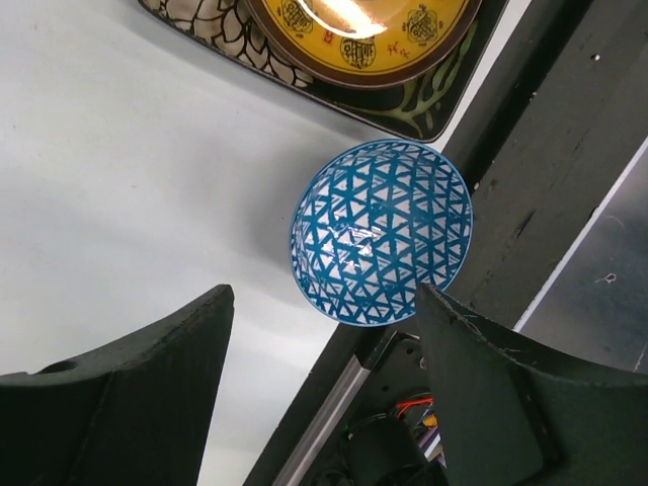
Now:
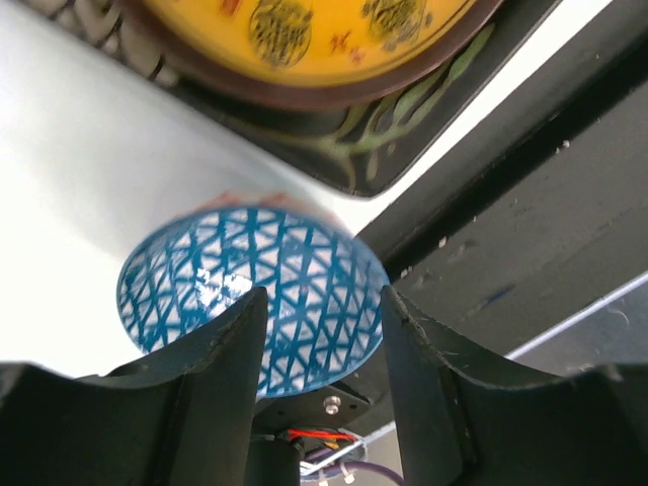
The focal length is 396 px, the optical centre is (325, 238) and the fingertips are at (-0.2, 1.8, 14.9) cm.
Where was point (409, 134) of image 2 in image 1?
[446, 93]
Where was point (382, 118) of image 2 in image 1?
[426, 90]
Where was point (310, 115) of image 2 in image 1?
[383, 96]
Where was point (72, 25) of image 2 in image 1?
[247, 61]
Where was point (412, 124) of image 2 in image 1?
[446, 87]
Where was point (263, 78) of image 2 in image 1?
[355, 74]
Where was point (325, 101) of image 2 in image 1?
[394, 81]
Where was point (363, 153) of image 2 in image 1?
[421, 113]
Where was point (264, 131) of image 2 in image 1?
[359, 109]
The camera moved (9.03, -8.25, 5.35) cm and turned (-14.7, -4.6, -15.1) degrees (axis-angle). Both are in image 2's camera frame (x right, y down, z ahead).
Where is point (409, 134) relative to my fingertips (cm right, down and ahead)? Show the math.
In image 1: (446, 93)
Lens distortion: small
Without the rotation = (446, 93) rotated by (14.7, 4.6, 15.1) degrees = (555, 6)
Disparity in x = 555 - 409 = 146 px
Pixels from centre = 555 - 325 = 230 px
Depth = (focal length × move right - pixels from centre × move ahead) / disparity = (396 × 9.03 - 230 × 5.35) / 146 = (3575.88 - 1230.5) / 146 = 2345.38 / 146 = 16.1 cm
Right of the camera = (x - centre x) × depth / focal length = (409 - 325) × 16.1 / 396 = 3.4 cm
Down from the camera = (y - centre y) × depth / focal length = (134 - 238) × 16.1 / 396 = -4.2 cm
Offset = (right, down, depth) - fingertips = (3.4, -4.2, 16.1) - (-0.2, 1.8, 14.9) = (3.6, -6.0, 1.2) cm
Between the fingers? no
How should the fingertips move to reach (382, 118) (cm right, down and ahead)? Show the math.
In image 1: (426, 90)
Lens distortion: small
Without the rotation = (426, 90) rotated by (14.7, 4.6, 15.1) degrees = (533, -3)
Disparity in x = 533 - 382 = 151 px
Pixels from centre = 533 - 325 = 208 px
Depth = (focal length × move right - pixels from centre × move ahead) / disparity = (396 × 9.03 - 208 × 5.35) / 151 = (3575.88 - 1112.8) / 151 = 2463.08 / 151 = 16.3 cm
Right of the camera = (x - centre x) × depth / focal length = (382 - 325) × 16.3 / 396 = 2.3 cm
Down from the camera = (y - centre y) × depth / focal length = (118 - 238) × 16.3 / 396 = -4.9 cm
Offset = (right, down, depth) - fingertips = (2.3, -4.9, 16.3) - (-0.2, 1.8, 14.9) = (2.5, -6.7, 1.4) cm
Between the fingers? no
